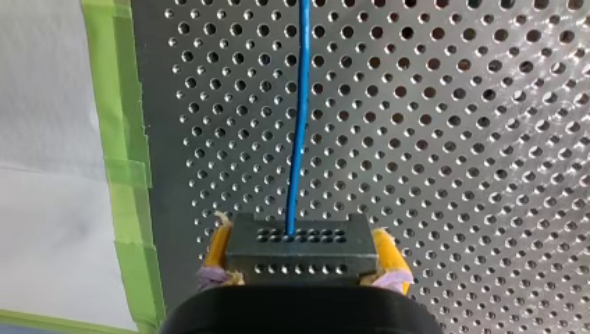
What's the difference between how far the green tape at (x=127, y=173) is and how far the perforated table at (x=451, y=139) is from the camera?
2.6in

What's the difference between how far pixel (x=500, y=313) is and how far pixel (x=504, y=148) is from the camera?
2.4in

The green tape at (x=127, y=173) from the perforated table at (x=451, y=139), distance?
10.9in

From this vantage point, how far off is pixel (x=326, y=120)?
12.7in

